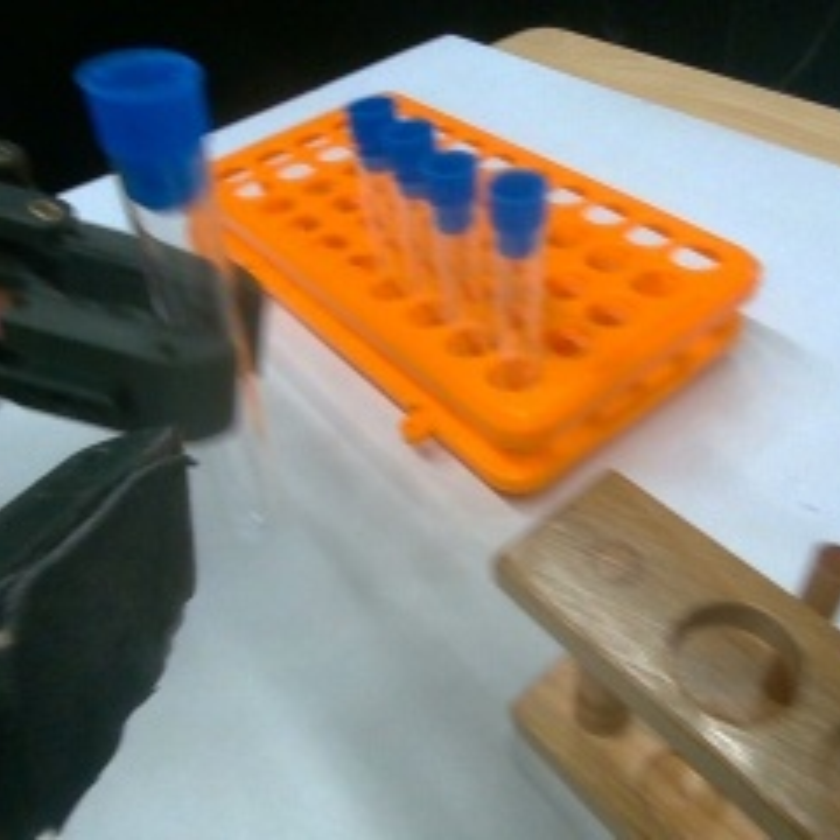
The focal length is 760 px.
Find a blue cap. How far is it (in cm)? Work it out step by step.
Location: (141, 85)
Edge pixels: (128, 49), (184, 200)
Size in the image = √((184 - 128)² + (200 - 49)²) = 161 px
Physical size ≈ 2.3 cm
Depth = focal length × physical size / size in the image = 760 × 2.3 / 161 = 10.9 cm
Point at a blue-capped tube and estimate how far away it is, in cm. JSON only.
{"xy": [449, 169], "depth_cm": 21.0}
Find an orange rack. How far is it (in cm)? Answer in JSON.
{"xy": [652, 281], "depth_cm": 27.6}
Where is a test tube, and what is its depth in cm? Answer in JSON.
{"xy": [516, 187], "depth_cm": 19.5}
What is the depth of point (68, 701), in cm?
6.6
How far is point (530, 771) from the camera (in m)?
0.20
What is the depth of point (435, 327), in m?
0.28
